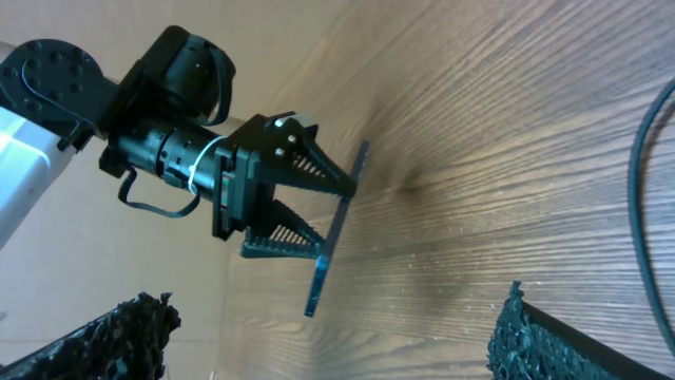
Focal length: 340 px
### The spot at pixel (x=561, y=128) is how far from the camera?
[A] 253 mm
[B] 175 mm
A

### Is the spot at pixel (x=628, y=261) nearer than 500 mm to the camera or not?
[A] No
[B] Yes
B

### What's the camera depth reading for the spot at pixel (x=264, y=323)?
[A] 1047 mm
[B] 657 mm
B

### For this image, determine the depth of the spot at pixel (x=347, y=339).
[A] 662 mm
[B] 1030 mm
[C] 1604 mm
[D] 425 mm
D

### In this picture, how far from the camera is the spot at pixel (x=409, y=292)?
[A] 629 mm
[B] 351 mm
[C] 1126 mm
B

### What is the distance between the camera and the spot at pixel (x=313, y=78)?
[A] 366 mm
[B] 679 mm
B

